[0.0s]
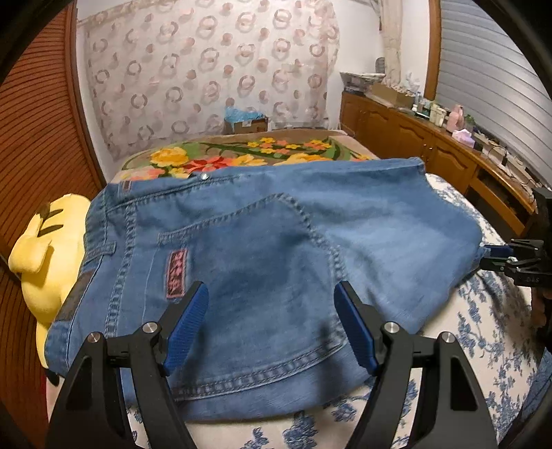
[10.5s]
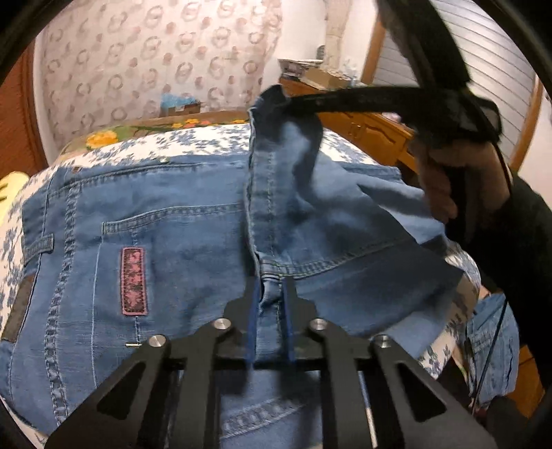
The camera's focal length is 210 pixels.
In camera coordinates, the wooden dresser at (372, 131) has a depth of 44.7 inches.
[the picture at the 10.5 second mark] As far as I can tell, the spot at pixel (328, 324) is 3.0 inches from the camera.
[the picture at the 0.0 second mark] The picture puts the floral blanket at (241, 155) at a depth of 37.4 inches.
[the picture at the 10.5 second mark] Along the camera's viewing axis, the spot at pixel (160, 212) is 5.6 inches out.
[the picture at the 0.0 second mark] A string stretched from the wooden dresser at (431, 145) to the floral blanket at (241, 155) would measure 47.1 inches.
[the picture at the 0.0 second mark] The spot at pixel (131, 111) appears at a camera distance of 50.0 inches.
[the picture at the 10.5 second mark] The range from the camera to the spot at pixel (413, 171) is 41.3 inches.
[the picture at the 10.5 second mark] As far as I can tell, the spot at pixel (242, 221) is 5.9 inches from the camera.
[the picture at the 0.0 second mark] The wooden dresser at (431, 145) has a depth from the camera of 39.4 inches.
